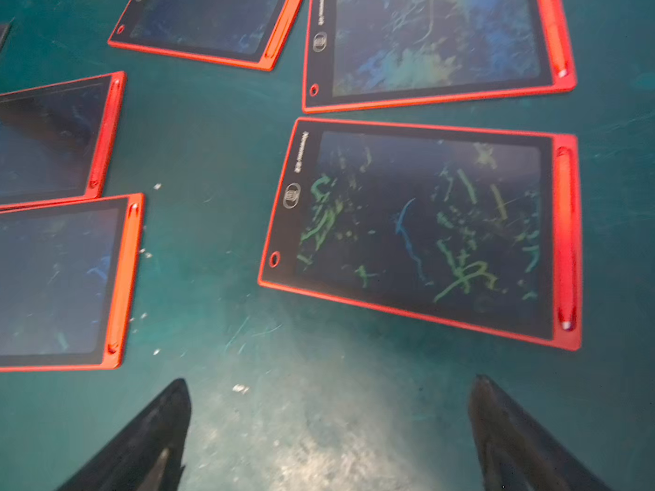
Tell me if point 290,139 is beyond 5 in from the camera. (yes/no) Yes.
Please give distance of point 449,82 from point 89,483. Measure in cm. 31.3 cm.
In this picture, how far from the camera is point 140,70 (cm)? 34.4 cm.
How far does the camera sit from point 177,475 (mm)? 95 mm.
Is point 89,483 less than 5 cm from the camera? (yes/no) No.
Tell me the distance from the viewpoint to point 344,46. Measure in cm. 29.9 cm.
